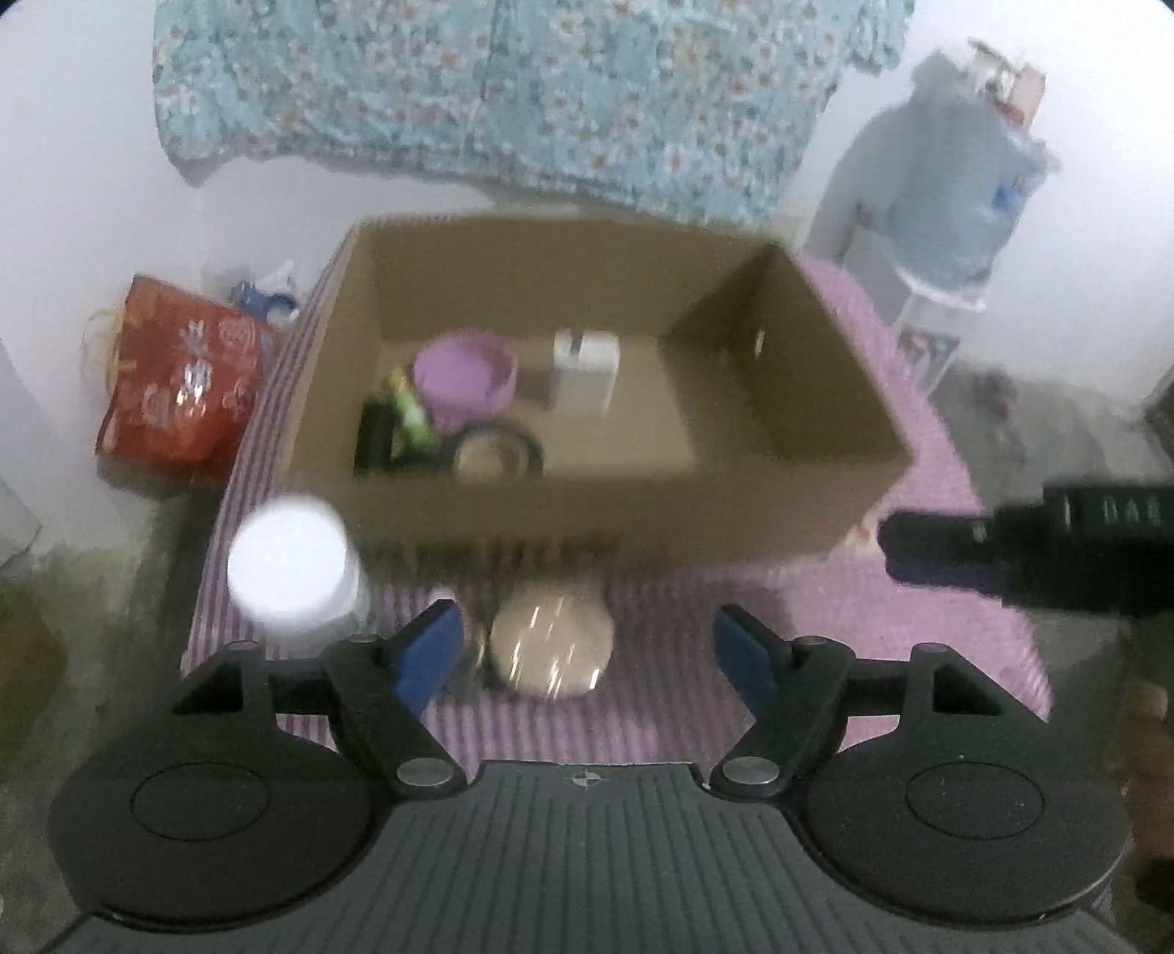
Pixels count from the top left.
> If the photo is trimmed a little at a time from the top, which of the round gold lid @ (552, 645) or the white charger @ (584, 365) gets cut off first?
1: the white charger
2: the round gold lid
1
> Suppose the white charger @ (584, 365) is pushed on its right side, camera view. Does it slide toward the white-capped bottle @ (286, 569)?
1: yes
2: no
1
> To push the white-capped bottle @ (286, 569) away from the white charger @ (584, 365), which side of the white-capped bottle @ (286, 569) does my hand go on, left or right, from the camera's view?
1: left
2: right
2
